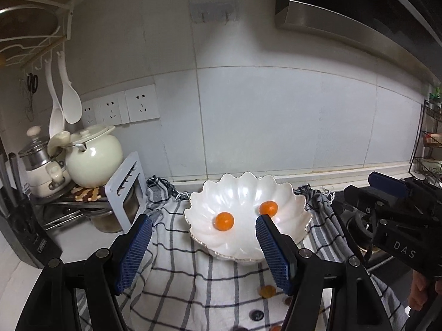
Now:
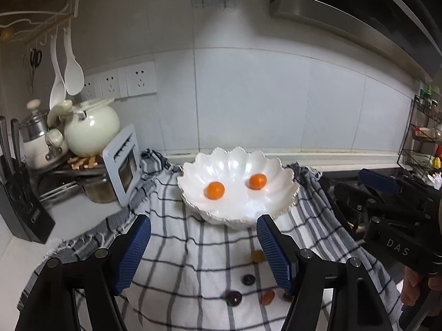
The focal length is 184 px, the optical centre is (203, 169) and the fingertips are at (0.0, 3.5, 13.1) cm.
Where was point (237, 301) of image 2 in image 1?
out of view
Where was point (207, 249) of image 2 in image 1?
[216, 284]
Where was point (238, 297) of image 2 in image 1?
out of view
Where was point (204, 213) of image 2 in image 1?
[212, 251]
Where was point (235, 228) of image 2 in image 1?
[244, 263]
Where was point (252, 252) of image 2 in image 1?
[262, 287]
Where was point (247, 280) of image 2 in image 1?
[255, 315]
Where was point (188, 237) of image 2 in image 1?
[196, 272]
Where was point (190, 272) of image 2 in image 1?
[198, 309]
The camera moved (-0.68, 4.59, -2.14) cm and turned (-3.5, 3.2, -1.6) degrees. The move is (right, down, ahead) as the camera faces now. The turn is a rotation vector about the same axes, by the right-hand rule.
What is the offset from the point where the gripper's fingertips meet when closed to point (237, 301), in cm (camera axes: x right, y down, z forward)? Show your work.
Match in image 1: out of view, so can't triangulate
Estimated depth ~ 22.6 cm
Right of the camera ~ 5.3 cm
Down from the camera ~ 20.6 cm
Offset = (right, down, depth) - fingertips = (5.3, 20.6, 22.6) - (0.0, 3.5, 13.1) = (5.3, 17.1, 9.5) cm
Between the fingers? no
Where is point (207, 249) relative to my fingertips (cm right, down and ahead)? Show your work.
Match in image 1: (216, 284)
Lens distortion: too large to triangulate
Estimated depth ~ 33.3 cm
Right of the camera ~ 0.8 cm
Down from the camera ~ 15.7 cm
Offset = (right, down, depth) - fingertips = (0.8, 15.7, 33.3) - (0.0, 3.5, 13.1) = (0.8, 12.2, 20.2) cm
Between the fingers? no
